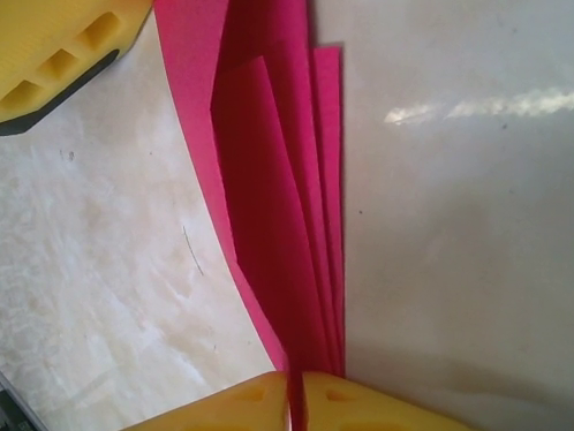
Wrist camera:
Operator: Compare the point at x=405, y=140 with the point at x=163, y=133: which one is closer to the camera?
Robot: point at x=405, y=140
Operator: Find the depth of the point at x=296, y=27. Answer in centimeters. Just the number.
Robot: 7.3
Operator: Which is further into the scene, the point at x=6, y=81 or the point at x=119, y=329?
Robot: point at x=119, y=329
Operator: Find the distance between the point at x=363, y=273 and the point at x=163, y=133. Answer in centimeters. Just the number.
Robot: 6.5
